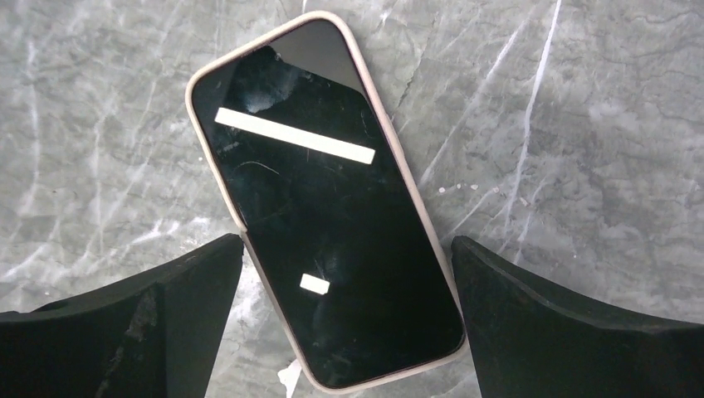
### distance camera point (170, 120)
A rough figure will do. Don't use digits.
one hundred sixty-three millimetres

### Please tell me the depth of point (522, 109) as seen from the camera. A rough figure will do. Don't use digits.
one hundred forty-three millimetres

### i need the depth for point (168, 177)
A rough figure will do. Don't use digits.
one hundred sixty-seven millimetres

